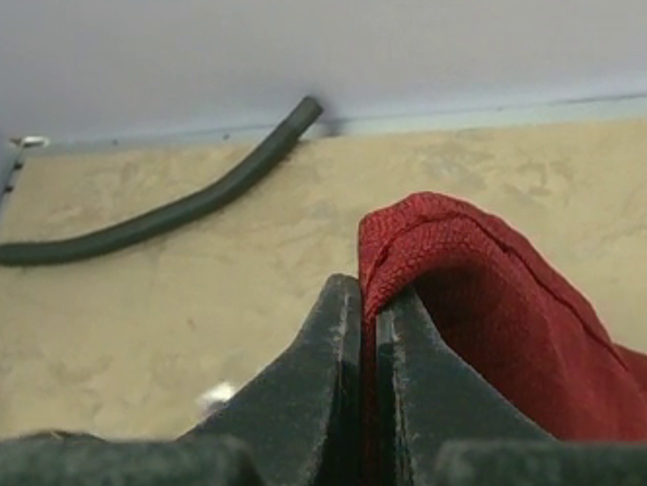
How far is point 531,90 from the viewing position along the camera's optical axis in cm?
71.2

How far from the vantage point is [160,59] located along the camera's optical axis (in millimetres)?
791

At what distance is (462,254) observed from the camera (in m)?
0.142

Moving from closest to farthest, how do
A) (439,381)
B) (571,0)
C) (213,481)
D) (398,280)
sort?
1. (213,481)
2. (439,381)
3. (398,280)
4. (571,0)

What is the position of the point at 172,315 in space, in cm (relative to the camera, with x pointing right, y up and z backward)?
(-13.4, -6.4, -77.2)

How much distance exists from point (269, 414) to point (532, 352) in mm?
90

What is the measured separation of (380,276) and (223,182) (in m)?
0.676

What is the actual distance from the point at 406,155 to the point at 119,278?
0.298 m

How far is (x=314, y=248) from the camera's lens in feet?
2.429

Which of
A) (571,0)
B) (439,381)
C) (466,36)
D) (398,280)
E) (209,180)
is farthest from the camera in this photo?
(209,180)

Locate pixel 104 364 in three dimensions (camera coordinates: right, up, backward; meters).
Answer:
(-0.195, -0.108, -0.780)

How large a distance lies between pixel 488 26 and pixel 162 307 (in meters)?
0.379

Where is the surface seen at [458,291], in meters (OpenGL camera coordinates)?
(0.024, -0.008, -0.148)

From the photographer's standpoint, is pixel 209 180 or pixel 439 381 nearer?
pixel 439 381

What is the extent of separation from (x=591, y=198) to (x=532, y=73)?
11.9 centimetres

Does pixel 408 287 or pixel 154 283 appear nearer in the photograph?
pixel 408 287

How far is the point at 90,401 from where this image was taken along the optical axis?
2.518 ft

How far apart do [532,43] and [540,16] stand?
0.032m

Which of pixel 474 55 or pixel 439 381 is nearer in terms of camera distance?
pixel 439 381

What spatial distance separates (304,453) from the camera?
0.075m

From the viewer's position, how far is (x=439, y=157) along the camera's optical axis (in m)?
0.730

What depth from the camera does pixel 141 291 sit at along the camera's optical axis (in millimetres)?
802

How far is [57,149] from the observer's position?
3.115 ft
